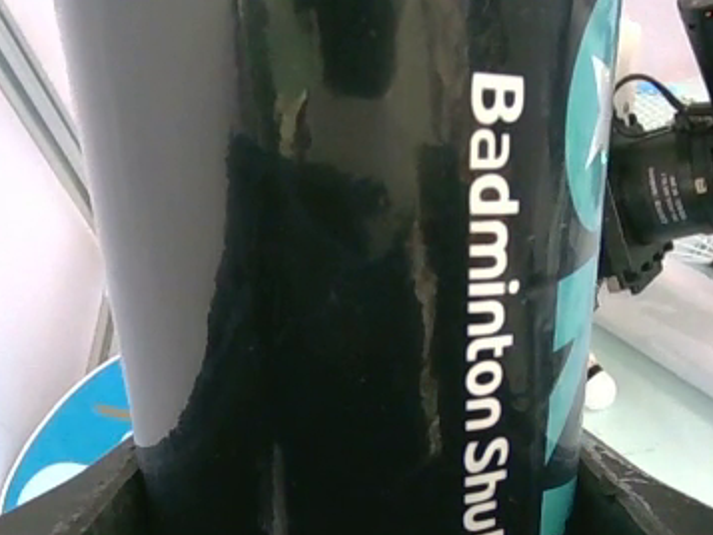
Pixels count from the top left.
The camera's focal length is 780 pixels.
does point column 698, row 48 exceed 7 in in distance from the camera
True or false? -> true
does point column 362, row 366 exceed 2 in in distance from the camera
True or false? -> true
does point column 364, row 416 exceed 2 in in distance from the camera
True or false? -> true
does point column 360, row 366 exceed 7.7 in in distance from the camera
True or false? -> false
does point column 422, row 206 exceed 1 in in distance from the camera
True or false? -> true
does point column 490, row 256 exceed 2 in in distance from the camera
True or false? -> true
